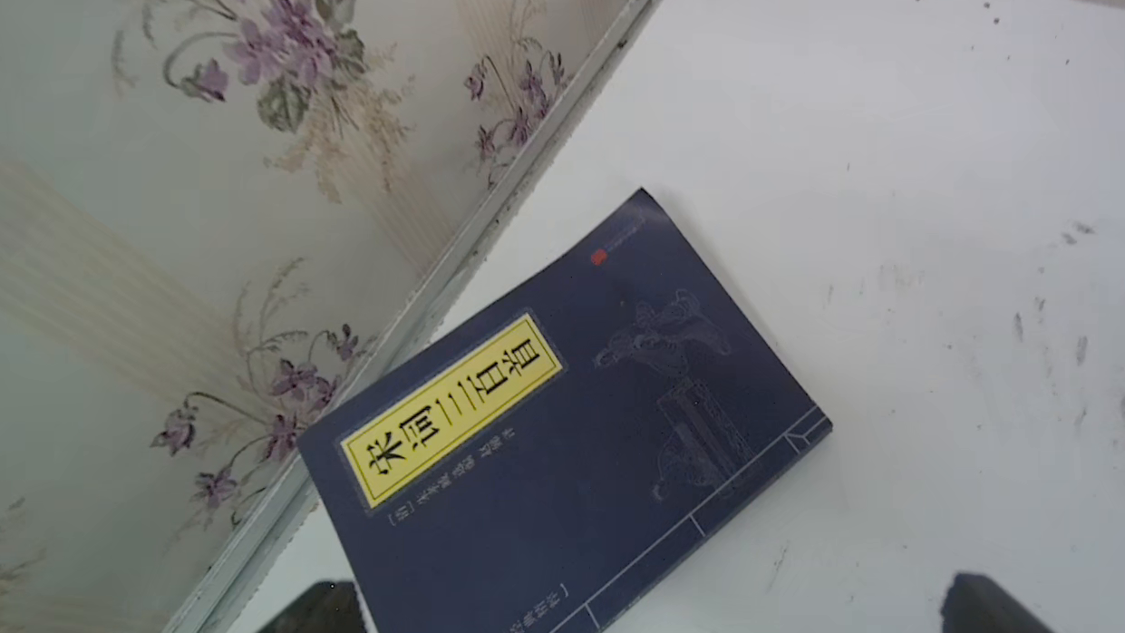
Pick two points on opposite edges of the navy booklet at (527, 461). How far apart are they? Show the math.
Actual size ≈ 13.2 cm
Edge pixels: (434, 342), (636, 600)
Apparent size = √((636 − 434)² + (600 − 342)²) = 328 px
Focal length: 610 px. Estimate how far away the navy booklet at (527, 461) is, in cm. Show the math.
Distance from the camera = focal length × actual size / apparent size = 610 × 13.2 / 328 = 24.5 cm
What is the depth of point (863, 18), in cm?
39.7
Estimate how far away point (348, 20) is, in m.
0.292
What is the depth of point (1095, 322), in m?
0.271
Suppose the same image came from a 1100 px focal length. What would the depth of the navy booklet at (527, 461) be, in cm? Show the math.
Distance from the camera = focal length × actual size / apparent size = 1100 × 13.2 / 328 = 44.3 cm
